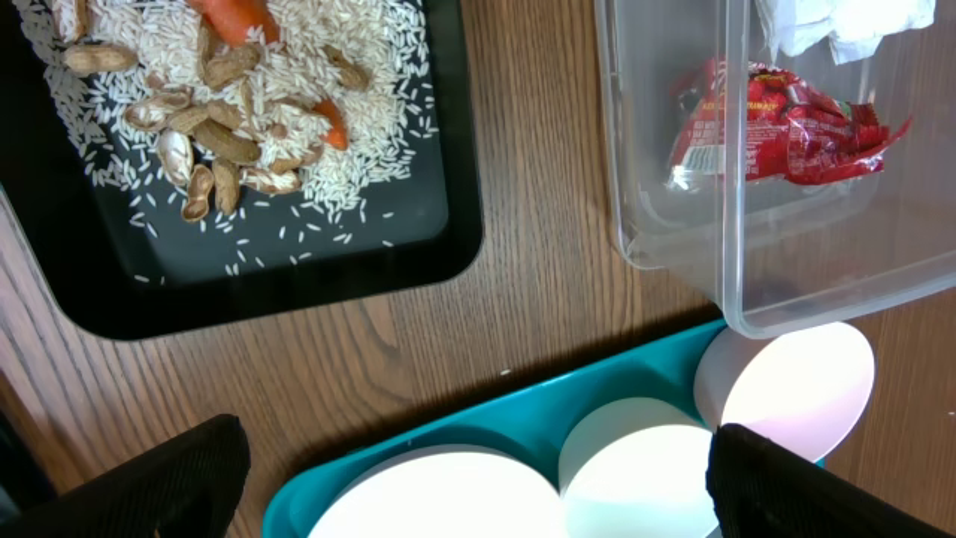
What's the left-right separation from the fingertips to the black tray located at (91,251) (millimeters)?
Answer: The arm's lateral step to align the jaws with the black tray is 179 millimetres to the left.
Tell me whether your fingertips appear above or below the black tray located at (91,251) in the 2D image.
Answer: The fingertips appear below the black tray located at (91,251) in the 2D image.
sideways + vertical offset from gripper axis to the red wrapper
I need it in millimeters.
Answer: The end effector points straight at the red wrapper after shifting 199 millimetres to the right and 18 millimetres up.
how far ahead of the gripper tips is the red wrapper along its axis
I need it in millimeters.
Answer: Counting only the direction the gripper points, the red wrapper is ahead of the jaw tips by 218 millimetres.
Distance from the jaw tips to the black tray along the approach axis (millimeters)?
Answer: Along the tool axis, the black tray sits beyond the tool tip by 131 millimetres.
